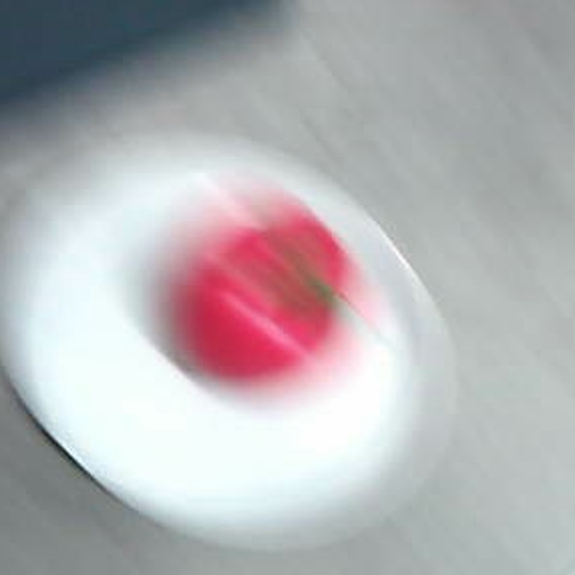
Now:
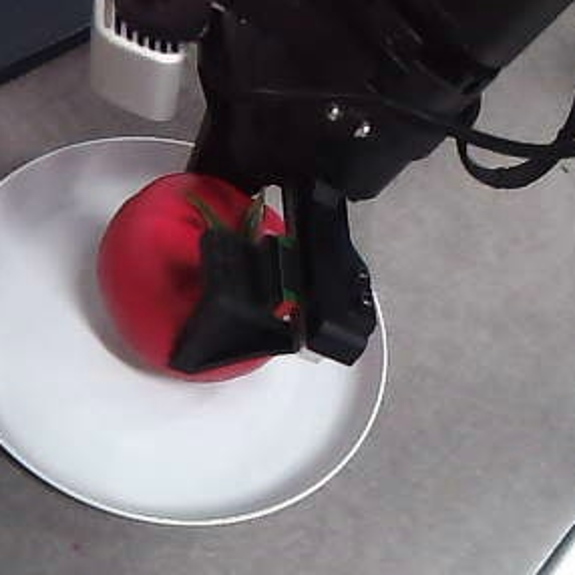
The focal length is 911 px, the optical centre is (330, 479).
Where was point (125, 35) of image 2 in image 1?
moved
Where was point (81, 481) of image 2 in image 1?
[127, 478]
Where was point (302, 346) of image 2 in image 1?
moved
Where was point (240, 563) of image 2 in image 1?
[273, 565]
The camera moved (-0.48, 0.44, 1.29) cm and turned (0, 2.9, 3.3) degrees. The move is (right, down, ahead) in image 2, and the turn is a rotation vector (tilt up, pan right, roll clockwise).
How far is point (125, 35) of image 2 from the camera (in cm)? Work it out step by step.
Same point in image 1: it moved, so can't triangulate
Depth by eye: about 28.0 cm
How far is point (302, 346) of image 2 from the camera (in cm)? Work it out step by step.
Same point in image 1: it moved, so can't triangulate
Depth by eye: about 34.1 cm
